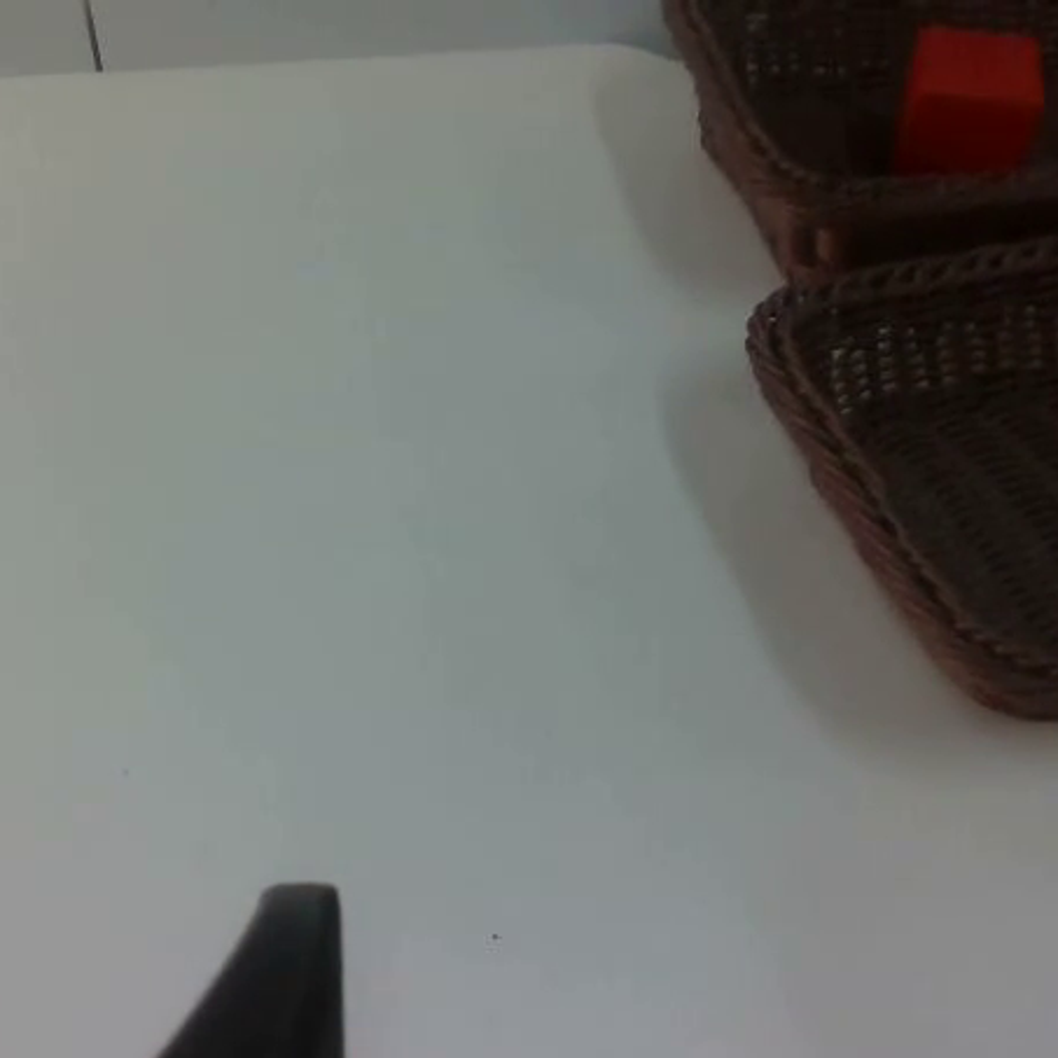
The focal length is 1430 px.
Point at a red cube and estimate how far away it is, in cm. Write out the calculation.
Pixel: (972, 99)
Endpoints: (902, 98), (1039, 112)
Size in pixels = sqrt((1039 - 902)^2 + (112 - 98)^2) = 138 px
Physical size: about 5.4 cm
Distance = focal length * physical size / size in pixels = 1430 * 5.4 / 138 = 56.0 cm
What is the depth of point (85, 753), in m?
0.474
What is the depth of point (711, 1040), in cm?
40.6
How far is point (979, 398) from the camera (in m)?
0.550
